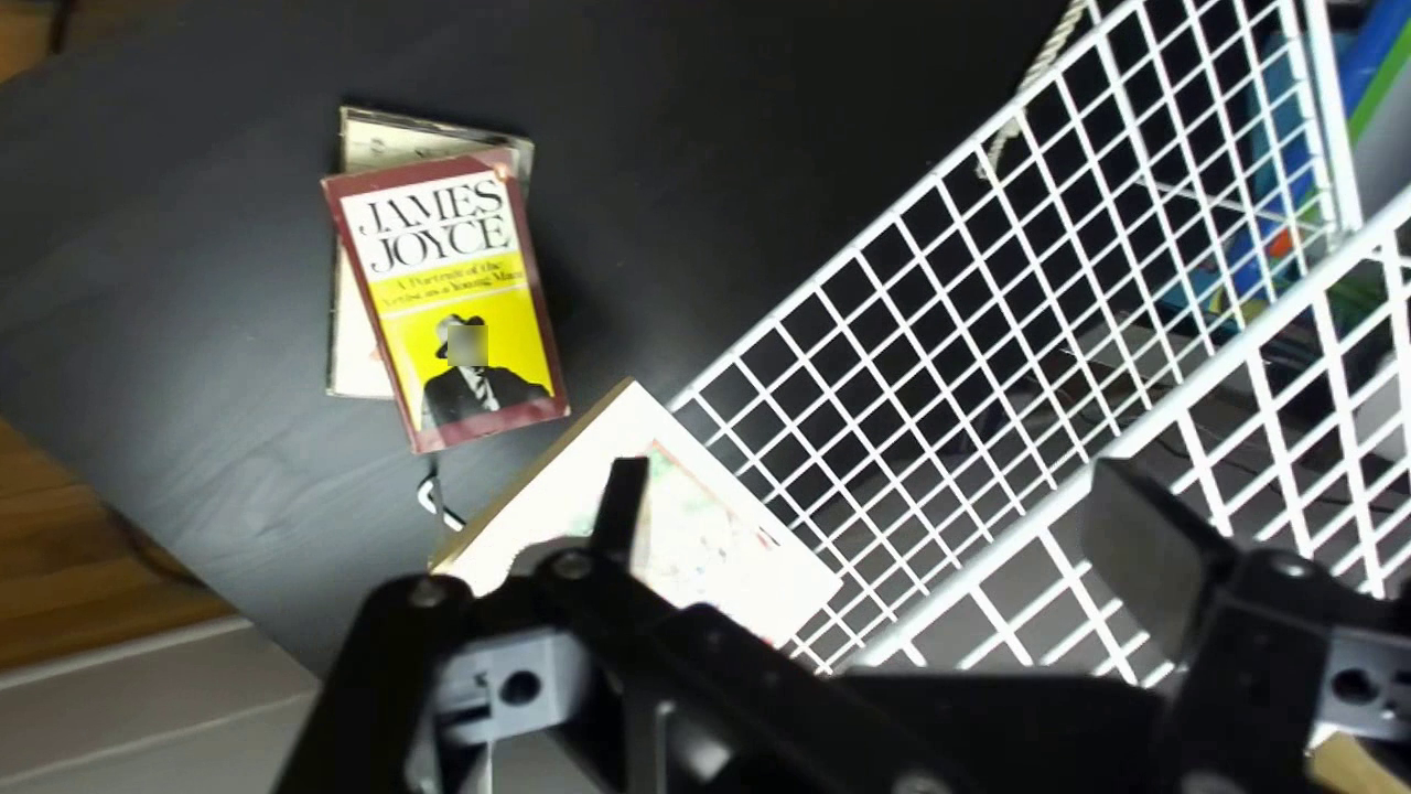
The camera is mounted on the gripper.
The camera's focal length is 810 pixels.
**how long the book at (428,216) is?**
0.178 m.

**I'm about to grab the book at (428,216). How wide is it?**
0.103 m.

